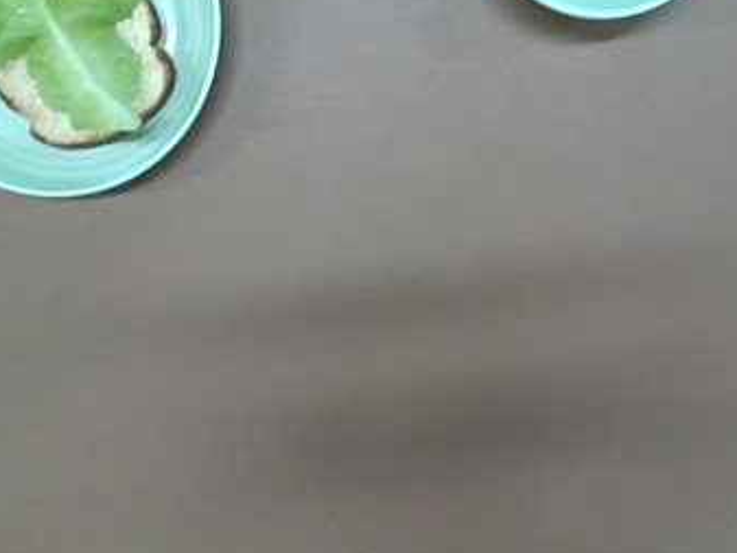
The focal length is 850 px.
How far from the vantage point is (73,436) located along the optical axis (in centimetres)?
55.3

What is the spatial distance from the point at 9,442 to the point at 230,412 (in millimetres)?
147

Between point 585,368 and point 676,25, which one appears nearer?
point 676,25

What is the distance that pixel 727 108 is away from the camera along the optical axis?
485mm

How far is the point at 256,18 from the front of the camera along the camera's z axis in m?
0.500

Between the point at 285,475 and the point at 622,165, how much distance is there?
285mm

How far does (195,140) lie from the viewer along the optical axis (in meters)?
0.515

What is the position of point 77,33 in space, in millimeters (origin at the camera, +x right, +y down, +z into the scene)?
(-159, -133, 476)

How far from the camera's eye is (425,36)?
0.493m

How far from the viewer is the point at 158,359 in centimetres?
53.9

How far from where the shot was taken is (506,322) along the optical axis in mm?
517

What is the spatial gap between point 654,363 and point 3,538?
0.439 m

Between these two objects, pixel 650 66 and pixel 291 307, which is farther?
pixel 291 307

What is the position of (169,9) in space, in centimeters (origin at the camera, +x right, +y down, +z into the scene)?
(-11.4, -15.4, 49.8)

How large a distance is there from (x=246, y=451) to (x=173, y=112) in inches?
8.45

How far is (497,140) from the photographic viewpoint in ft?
1.639

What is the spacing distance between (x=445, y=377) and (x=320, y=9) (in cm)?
23.2

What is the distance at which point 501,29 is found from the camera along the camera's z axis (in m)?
0.489

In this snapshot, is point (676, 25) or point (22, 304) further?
point (22, 304)

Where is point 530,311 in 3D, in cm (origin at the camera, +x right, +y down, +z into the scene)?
(10.0, 2.2, 51.5)

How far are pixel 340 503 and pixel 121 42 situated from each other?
1.013ft
